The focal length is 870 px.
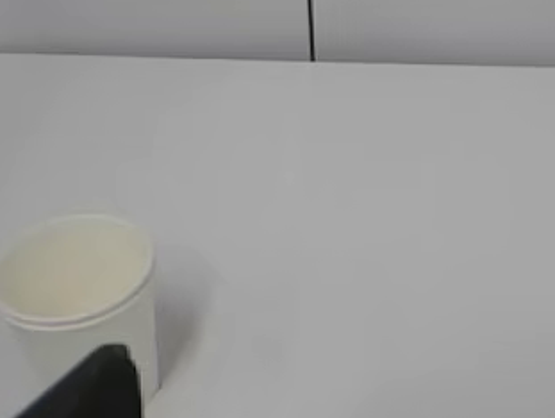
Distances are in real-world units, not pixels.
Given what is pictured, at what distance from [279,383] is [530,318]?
14.6 cm

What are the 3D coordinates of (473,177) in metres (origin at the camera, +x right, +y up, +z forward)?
(0.134, 0.021, 0.588)

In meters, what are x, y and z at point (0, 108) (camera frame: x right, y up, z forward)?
(-0.208, 0.076, 0.694)

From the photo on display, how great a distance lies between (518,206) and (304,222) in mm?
141

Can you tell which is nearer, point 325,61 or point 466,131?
point 466,131

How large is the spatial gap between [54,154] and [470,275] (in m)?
0.310

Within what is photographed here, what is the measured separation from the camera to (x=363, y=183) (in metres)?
0.592

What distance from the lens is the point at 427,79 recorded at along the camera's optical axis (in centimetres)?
69.5

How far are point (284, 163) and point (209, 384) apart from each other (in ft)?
0.654

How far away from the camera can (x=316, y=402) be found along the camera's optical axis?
17.64 inches

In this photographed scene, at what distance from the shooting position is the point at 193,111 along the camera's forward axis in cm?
67.6

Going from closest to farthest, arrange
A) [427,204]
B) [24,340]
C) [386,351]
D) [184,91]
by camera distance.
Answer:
[24,340]
[386,351]
[427,204]
[184,91]

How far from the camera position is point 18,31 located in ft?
2.517

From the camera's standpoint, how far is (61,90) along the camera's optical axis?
0.711 m

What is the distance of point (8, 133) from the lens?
0.666m

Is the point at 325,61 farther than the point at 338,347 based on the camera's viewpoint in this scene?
Yes

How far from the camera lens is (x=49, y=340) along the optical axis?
0.393 m

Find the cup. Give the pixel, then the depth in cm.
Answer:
(77,297), 45.4 cm
